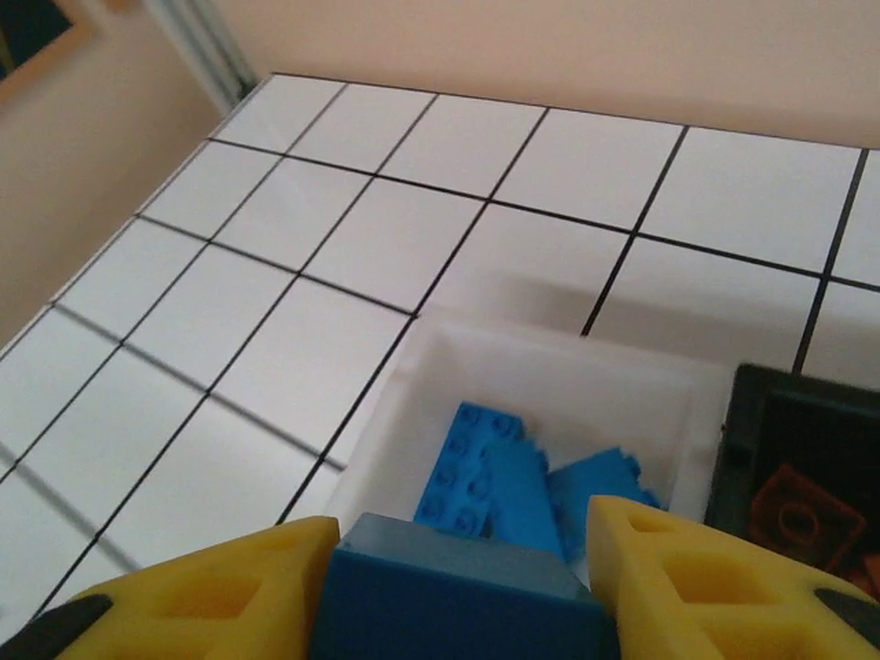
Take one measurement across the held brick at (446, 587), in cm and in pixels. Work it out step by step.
True span ~ 3.7 cm
Opposite edges: (323, 587), (583, 587)
Span in pixels = 583 - 323 = 260 px
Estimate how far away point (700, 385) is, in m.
0.186
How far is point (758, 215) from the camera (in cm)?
30.7
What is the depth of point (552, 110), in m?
0.401
